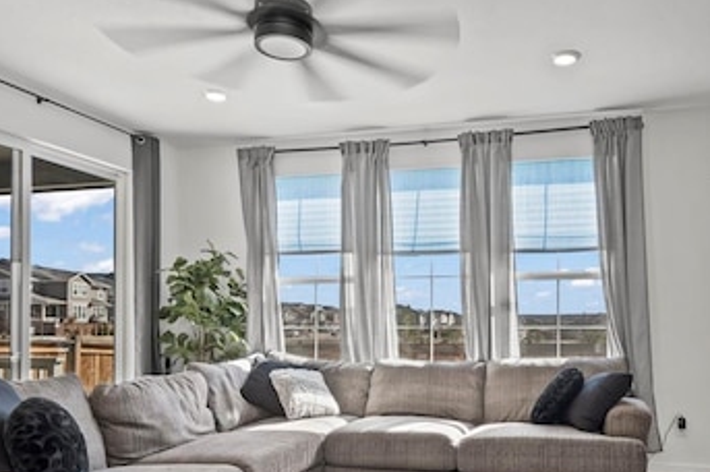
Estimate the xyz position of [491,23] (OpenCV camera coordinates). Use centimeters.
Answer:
(69, -103, 318)

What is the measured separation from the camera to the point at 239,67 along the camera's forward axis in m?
3.63

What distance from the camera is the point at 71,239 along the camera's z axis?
476 cm

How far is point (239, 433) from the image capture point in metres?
3.64

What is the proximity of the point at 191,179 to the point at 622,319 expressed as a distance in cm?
376

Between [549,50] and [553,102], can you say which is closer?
[549,50]

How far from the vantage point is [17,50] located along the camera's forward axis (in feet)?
12.4

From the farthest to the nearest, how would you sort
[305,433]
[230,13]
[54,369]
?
1. [54,369]
2. [305,433]
3. [230,13]

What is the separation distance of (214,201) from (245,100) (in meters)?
1.46

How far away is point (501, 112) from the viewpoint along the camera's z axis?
451 cm

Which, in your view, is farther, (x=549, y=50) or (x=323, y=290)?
(x=323, y=290)

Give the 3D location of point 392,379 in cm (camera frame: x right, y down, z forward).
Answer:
(28, 104, 446)

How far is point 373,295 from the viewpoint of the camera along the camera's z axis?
16.1 feet

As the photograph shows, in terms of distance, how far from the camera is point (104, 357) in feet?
16.1

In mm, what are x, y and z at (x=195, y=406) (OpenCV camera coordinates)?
(-914, 1006, 3727)

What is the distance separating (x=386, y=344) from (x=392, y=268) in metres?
0.60

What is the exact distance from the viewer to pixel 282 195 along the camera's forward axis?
5.45m

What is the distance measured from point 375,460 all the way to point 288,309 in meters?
1.93

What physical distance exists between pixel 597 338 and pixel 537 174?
1.30 meters

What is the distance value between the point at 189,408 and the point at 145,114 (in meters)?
2.26

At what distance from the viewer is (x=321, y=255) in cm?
528

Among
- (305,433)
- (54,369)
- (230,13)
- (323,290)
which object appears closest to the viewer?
(230,13)

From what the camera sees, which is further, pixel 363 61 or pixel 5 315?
pixel 5 315
